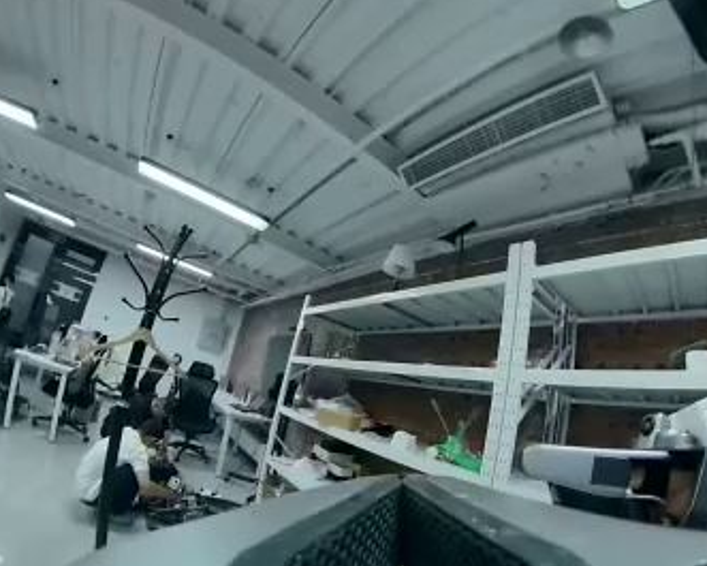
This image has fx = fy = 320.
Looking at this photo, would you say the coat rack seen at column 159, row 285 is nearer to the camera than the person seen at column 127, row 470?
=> Yes
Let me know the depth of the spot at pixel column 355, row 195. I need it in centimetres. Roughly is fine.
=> Roughly 285 cm
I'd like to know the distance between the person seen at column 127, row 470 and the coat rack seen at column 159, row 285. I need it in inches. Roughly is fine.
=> Roughly 54 in
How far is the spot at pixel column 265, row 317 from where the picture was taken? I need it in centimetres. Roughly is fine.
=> Roughly 545 cm
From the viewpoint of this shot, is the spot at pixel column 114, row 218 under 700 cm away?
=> Yes
